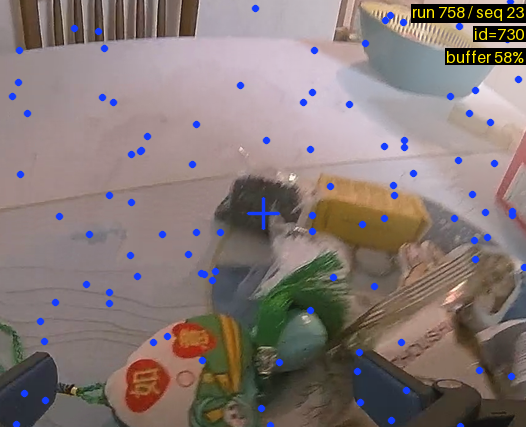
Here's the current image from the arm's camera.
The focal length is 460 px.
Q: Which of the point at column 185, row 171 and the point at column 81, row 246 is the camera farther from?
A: The point at column 185, row 171.
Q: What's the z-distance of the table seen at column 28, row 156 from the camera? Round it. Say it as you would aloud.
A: Thirty-one centimetres.
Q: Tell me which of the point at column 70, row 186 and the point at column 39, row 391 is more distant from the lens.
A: The point at column 70, row 186.
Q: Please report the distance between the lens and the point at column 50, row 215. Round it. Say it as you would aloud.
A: Twenty-seven centimetres.
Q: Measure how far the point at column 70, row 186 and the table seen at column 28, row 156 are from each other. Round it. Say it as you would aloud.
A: Five centimetres.
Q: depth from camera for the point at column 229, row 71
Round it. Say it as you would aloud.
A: Forty-nine centimetres.
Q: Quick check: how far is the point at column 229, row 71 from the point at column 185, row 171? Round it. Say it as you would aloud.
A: Twenty centimetres.
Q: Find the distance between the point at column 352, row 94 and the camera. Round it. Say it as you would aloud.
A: Forty-nine centimetres.
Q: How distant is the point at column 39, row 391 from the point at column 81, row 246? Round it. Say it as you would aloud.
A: Sixteen centimetres.
